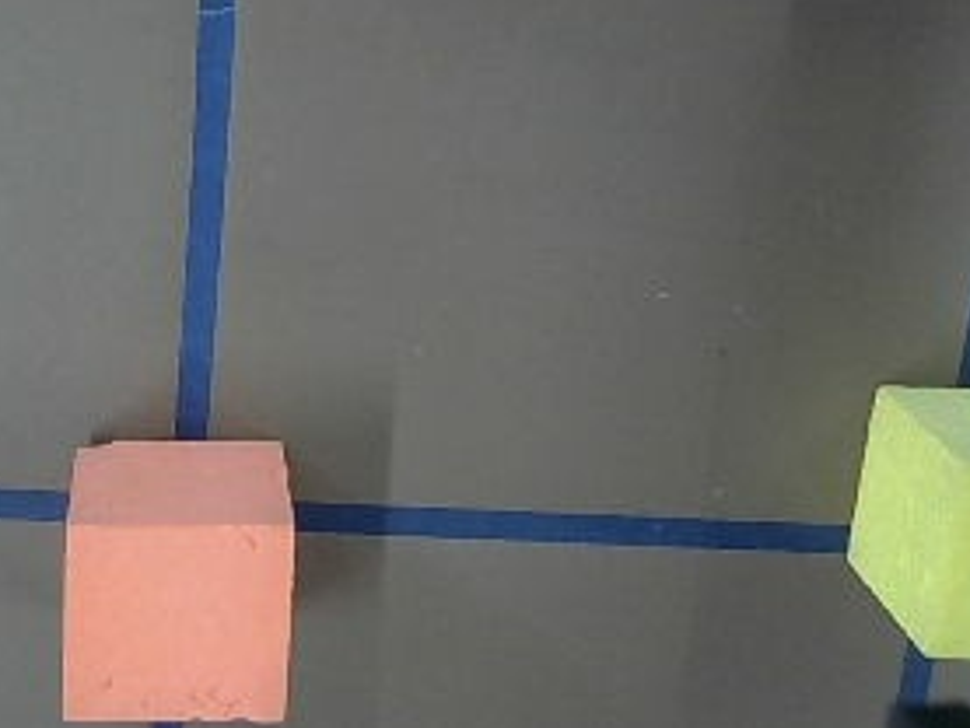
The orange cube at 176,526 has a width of 5.9 cm.
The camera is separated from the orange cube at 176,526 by 43.1 cm.
